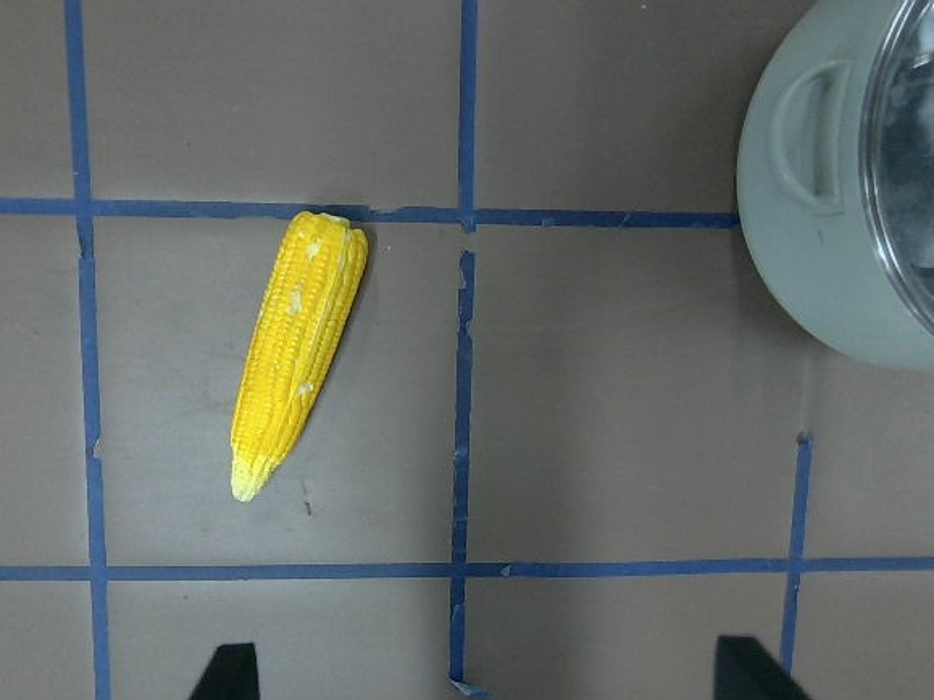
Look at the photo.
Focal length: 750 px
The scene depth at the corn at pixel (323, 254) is 0.437 m.
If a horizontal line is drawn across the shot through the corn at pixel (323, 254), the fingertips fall below it.
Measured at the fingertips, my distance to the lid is 0.357 m.
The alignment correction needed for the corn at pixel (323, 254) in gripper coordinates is 0.070 m left and 0.107 m up.
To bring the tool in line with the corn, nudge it left.
